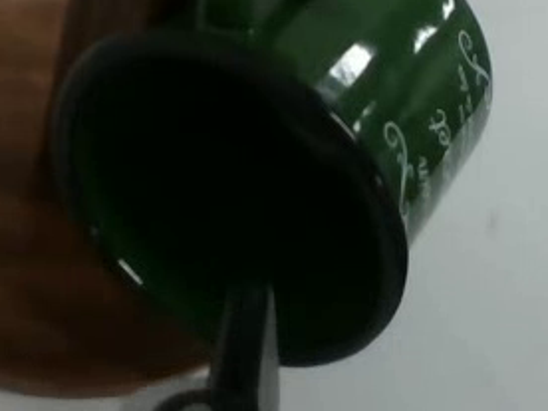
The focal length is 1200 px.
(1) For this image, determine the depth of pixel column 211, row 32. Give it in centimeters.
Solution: 24.9 cm
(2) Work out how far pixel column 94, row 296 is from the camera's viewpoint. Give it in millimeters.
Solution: 343 mm
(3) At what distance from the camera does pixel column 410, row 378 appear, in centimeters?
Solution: 37.2 cm
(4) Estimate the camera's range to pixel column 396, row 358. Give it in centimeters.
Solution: 37.4 cm
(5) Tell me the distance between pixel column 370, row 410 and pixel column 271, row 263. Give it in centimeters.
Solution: 8.0 cm
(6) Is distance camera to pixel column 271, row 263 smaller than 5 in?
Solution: nope
